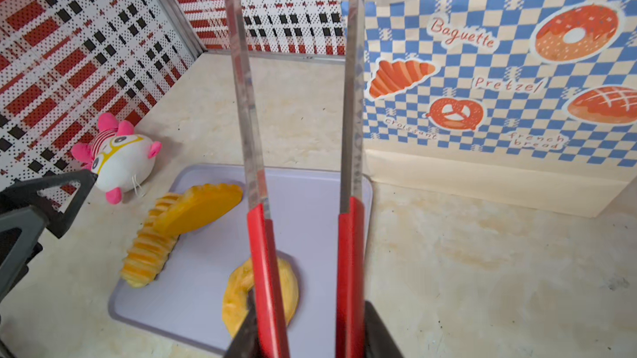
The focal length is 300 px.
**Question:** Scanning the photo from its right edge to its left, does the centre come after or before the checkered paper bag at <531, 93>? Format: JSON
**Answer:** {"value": "after"}

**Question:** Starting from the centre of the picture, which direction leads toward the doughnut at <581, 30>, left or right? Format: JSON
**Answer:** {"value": "right"}

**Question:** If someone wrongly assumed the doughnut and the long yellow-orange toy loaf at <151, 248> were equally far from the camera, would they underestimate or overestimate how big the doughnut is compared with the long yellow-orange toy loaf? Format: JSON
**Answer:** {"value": "overestimate"}

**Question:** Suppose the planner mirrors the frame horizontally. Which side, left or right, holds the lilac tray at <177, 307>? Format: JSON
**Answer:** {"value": "right"}

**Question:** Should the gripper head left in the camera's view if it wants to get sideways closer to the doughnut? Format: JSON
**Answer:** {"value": "no"}

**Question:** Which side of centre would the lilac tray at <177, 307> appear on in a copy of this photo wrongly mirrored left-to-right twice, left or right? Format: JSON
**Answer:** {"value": "left"}

